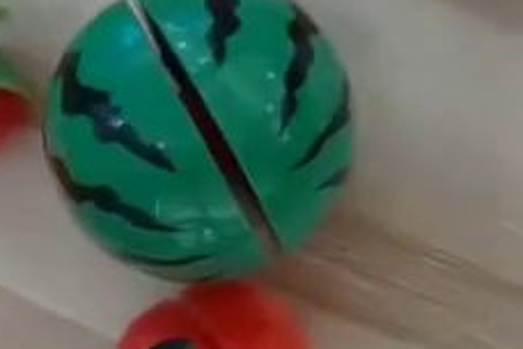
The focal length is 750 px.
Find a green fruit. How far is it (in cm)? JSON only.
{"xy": [200, 97], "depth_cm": 12.9}
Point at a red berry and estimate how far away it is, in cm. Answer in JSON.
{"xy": [237, 322], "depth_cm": 15.8}
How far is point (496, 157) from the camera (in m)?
0.179
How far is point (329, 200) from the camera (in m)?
0.149
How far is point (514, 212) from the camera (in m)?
0.180
